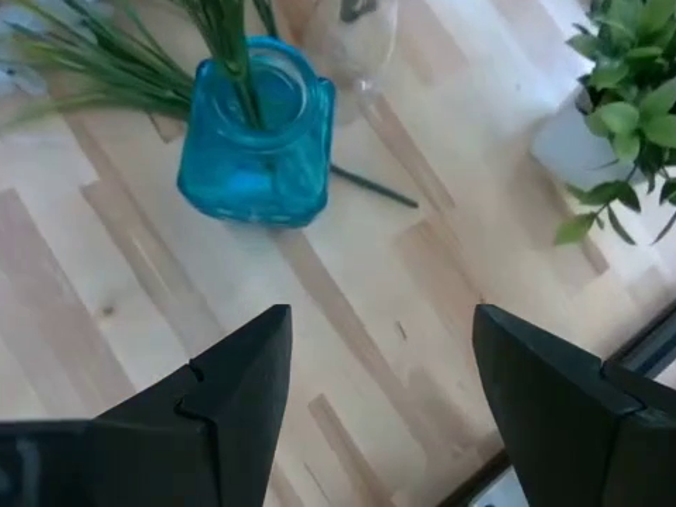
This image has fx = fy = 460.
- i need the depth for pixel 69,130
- From the viewpoint of this photo, pixel 69,130 is 11.2 inches away.
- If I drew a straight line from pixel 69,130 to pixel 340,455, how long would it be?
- Measured point to point, pixel 69,130 and pixel 340,455 are 10.2 inches apart.
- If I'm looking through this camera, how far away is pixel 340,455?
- The distance between the lens and pixel 340,455 is 10.9 inches.
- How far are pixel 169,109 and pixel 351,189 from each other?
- The vector from pixel 169,109 to pixel 351,189 has a length of 5.0 inches.
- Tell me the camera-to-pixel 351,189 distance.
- The range from the camera to pixel 351,189 is 12.1 inches.
